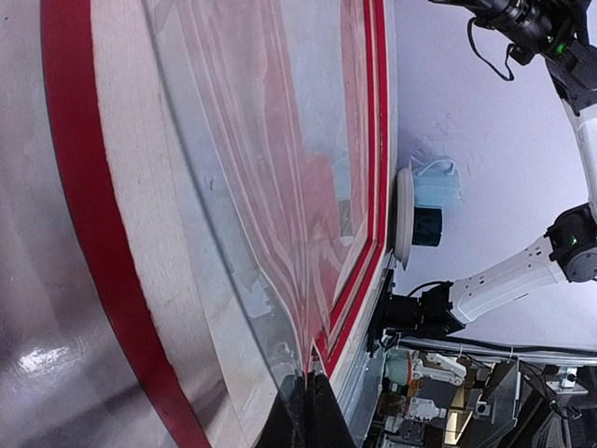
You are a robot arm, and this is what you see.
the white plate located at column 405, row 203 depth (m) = 0.551
